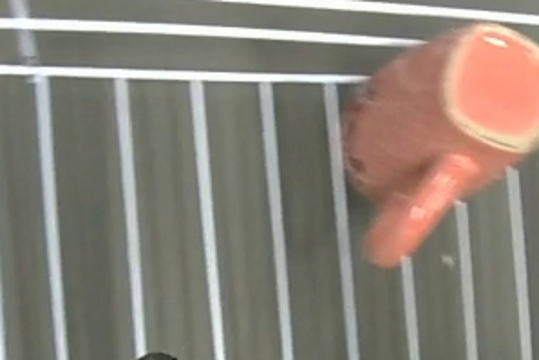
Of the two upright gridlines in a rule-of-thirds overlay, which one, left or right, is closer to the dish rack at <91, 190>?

left

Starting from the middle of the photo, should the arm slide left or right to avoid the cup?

left

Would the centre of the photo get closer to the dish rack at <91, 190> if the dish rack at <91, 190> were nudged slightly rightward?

yes

